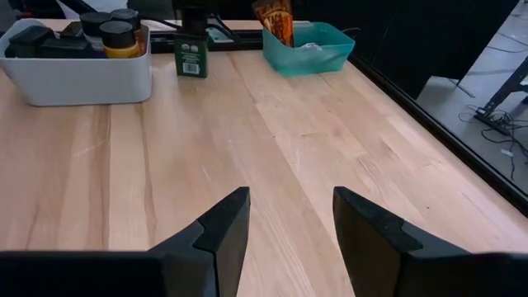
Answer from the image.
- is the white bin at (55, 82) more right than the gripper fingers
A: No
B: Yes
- A
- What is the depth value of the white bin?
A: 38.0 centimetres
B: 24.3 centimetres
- A
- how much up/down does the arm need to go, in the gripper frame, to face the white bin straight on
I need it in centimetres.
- up 1.4 centimetres
